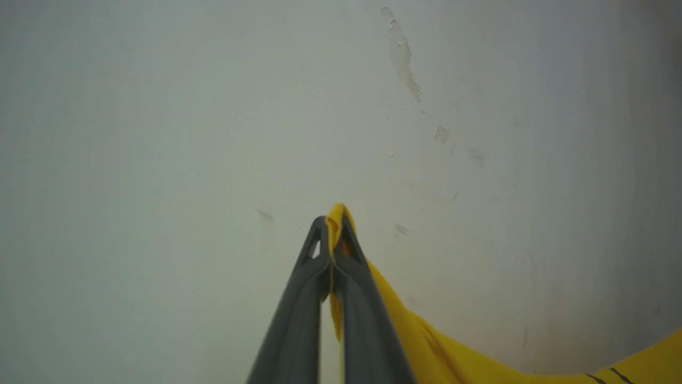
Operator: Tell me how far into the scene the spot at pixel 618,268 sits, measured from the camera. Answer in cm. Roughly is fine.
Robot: 30
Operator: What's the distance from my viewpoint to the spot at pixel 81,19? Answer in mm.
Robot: 201
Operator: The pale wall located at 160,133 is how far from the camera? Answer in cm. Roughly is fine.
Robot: 22
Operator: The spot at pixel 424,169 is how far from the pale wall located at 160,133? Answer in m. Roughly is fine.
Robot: 0.24
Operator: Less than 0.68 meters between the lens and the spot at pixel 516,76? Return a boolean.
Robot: True
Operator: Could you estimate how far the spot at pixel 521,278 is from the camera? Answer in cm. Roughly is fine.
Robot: 27
